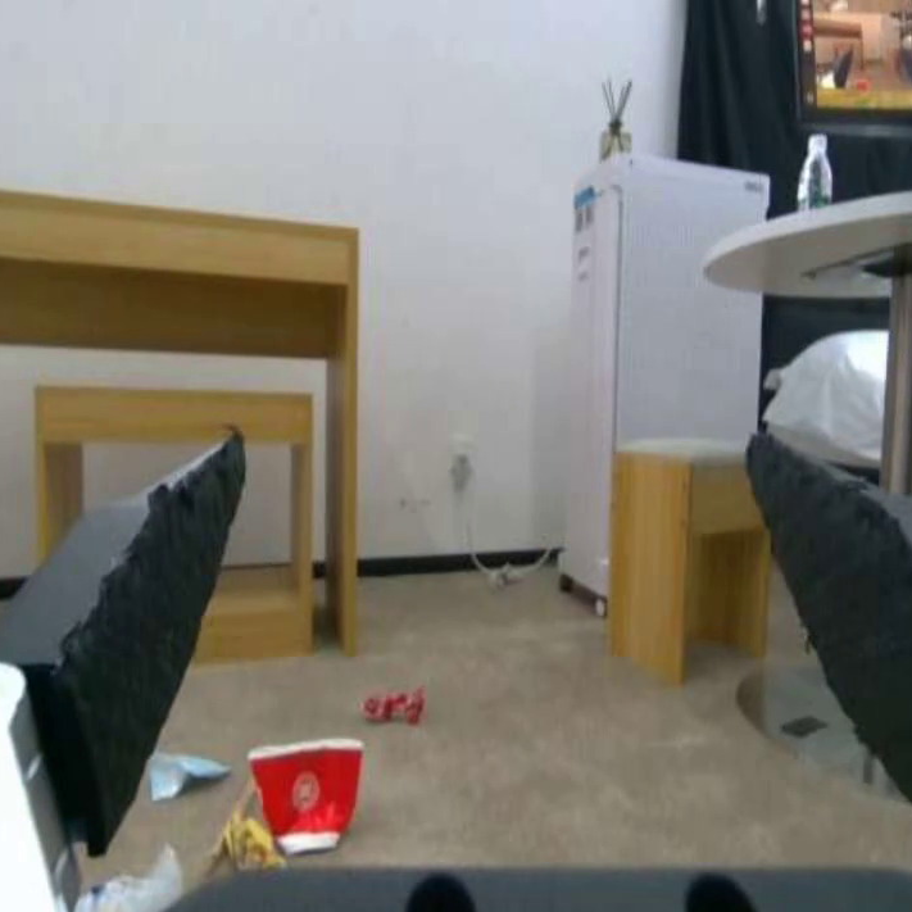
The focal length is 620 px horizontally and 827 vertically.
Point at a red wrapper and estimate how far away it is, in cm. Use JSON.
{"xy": [304, 780], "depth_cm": 88.0}
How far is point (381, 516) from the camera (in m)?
2.190
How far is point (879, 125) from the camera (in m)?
0.952
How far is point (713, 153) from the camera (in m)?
2.530
